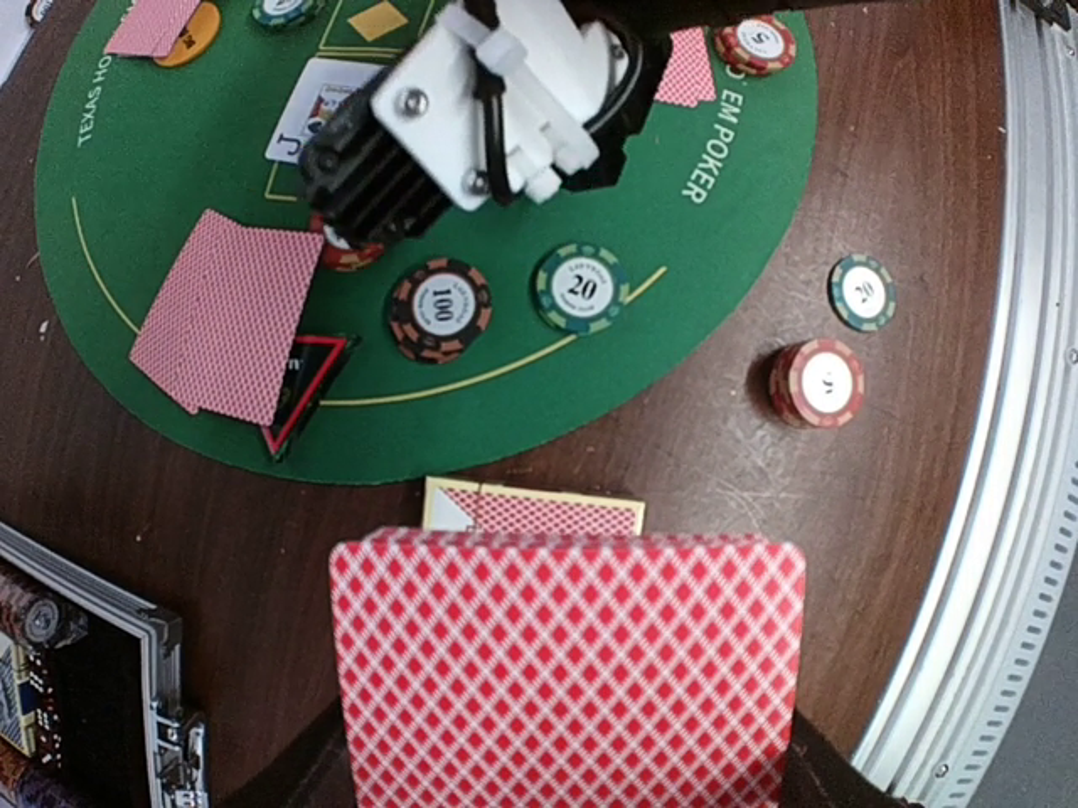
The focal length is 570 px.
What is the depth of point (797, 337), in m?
0.253
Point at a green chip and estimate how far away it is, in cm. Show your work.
Pixel: (581, 281)
Opposite edges: (534, 288), (629, 288)
Size in pixels = 629 - 534 = 95 px
Physical size ≈ 4.1 cm
Depth = focal length × physical size / size in pixels = 570 × 4.1 / 95 = 24.6 cm
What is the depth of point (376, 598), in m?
0.069
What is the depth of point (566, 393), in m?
0.247
